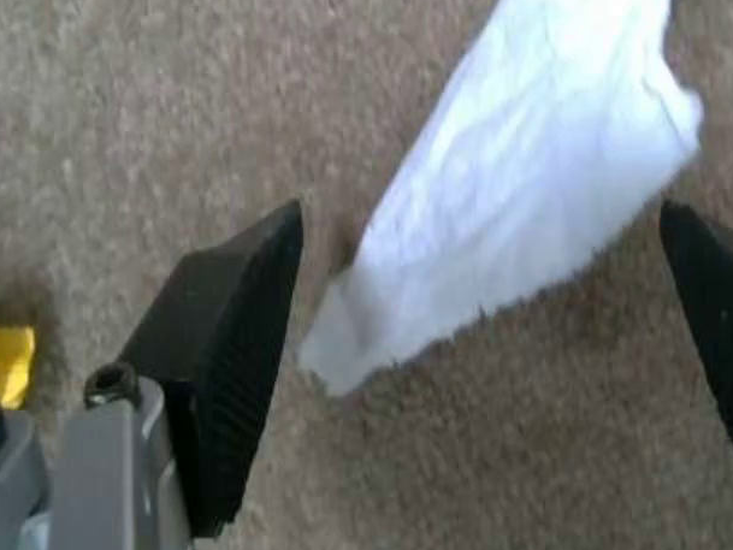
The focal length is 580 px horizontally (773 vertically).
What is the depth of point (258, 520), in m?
0.154
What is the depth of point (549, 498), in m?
0.146
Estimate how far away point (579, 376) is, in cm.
14.4
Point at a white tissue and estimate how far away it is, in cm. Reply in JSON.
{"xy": [560, 126], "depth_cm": 11.8}
